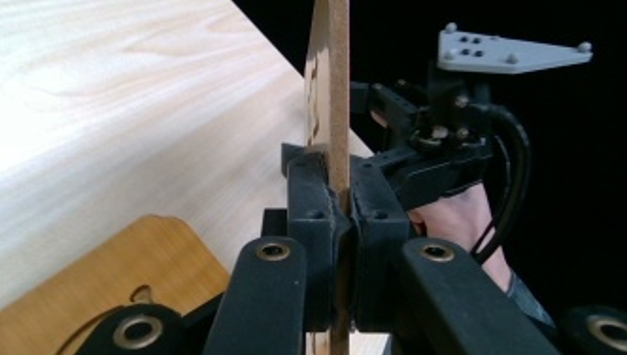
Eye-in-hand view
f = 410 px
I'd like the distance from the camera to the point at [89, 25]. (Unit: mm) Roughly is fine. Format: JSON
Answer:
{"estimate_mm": 254}
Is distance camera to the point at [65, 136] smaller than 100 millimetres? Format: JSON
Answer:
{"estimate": false}
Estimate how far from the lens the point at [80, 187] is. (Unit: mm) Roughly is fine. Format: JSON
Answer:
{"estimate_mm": 199}
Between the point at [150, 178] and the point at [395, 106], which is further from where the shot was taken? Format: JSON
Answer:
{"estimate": "point at [395, 106]"}
